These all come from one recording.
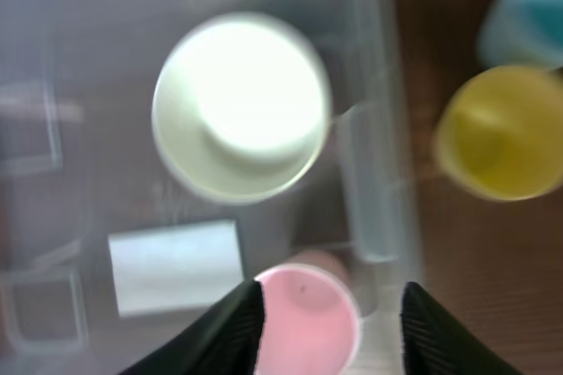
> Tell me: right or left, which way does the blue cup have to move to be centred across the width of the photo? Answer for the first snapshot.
left
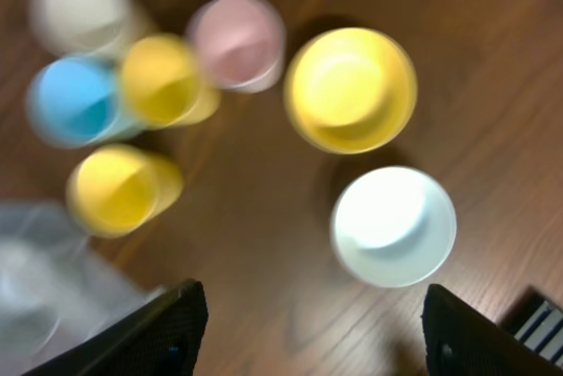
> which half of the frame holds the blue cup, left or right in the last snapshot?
left
